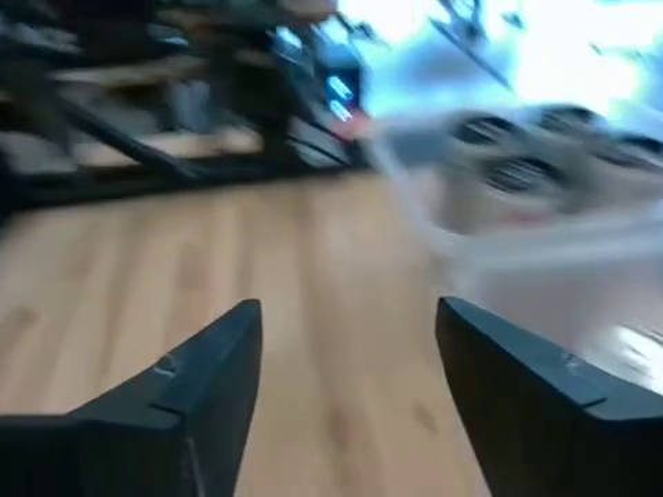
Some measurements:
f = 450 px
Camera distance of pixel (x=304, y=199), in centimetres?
Approximately 57.3 cm.

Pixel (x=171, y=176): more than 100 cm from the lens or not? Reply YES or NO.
NO.

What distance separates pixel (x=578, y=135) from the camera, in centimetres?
Approximately 34.0 cm.

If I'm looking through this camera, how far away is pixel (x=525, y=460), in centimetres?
Approximately 7.8 cm.

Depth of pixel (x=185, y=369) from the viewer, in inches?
Approximately 2.8 in.

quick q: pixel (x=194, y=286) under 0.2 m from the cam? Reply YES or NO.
NO.

